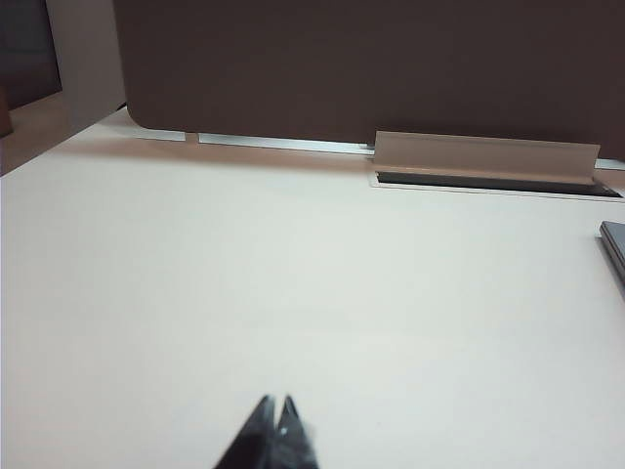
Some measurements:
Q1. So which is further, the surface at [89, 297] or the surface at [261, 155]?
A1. The surface at [261, 155], by depth.

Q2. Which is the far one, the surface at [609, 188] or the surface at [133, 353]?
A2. The surface at [609, 188] lies farther out.

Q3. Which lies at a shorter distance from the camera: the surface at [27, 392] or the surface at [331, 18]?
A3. The surface at [27, 392] is nearer.

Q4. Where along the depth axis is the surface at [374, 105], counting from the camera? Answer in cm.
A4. Around 73.3 centimeters.

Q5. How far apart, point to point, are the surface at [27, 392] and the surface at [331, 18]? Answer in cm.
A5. I'd say 60.9 centimeters.

